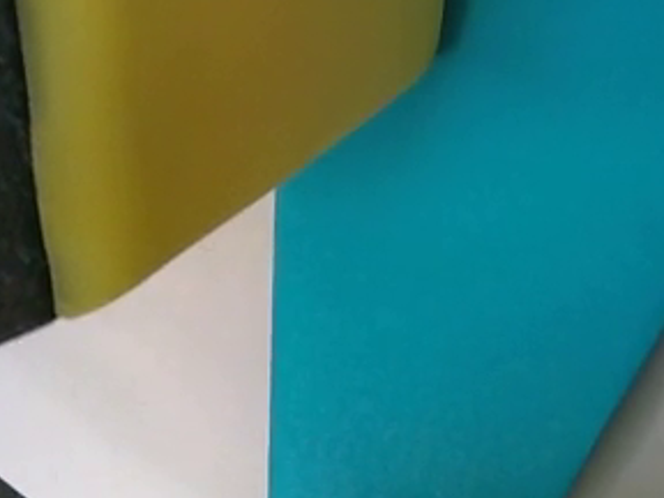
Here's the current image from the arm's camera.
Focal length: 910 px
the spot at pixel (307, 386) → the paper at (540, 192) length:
1.1 inches
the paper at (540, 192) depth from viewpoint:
2.8 inches
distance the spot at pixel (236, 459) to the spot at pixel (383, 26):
1.9 inches
